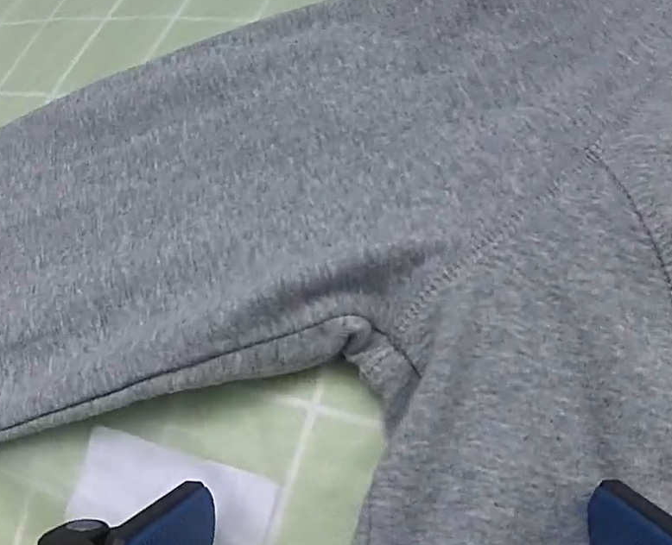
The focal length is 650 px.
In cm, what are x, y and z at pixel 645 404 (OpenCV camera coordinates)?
(7.5, 3.1, 14.1)

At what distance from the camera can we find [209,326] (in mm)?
167

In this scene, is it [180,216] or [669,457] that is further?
[180,216]

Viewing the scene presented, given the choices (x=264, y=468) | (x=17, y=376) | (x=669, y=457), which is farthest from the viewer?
(x=17, y=376)

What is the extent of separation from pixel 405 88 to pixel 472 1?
42mm

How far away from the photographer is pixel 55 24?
274 mm

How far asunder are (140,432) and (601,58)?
0.186m

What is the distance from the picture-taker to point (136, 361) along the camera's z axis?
169 mm

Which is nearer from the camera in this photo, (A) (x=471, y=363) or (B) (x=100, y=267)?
(A) (x=471, y=363)

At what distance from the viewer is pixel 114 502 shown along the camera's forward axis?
16.5 centimetres

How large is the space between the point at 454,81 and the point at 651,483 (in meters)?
0.139

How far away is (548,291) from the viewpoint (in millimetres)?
154

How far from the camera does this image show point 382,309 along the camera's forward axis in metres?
0.165

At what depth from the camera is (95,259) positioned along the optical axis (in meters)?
0.204

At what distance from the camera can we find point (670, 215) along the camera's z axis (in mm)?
158

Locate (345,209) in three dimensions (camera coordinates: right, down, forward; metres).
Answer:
(0.002, -0.018, 0.187)

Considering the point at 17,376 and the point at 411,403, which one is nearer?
the point at 411,403

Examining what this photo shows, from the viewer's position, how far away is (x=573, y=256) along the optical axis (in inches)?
6.22

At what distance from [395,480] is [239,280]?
0.074 meters

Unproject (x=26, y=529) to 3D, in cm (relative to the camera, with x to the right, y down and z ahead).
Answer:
(-9.4, 7.3, 16.5)

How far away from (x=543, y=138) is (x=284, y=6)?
0.127 metres

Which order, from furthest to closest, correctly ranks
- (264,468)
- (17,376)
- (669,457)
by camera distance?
(17,376)
(264,468)
(669,457)
